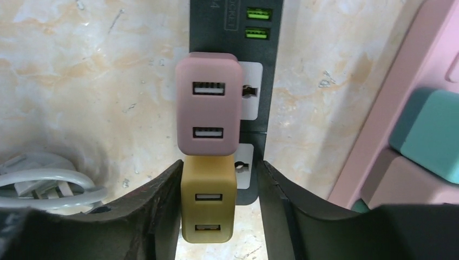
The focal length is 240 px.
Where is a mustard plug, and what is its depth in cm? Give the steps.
Location: (208, 214)
Edge pixels: (181, 199), (235, 199)
Apparent size = 235 - 181 = 54 px
Physical size ≈ 2.7 cm
Distance = focal length * physical size / apparent size = 240 * 2.7 / 54 = 12.0 cm
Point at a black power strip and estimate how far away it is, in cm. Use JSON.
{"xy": [214, 32], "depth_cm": 12.3}
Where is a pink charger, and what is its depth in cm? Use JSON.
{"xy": [209, 103], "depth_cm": 10.4}
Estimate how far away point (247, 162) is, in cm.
15.1
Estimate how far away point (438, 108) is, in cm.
12.2
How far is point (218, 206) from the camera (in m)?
0.117
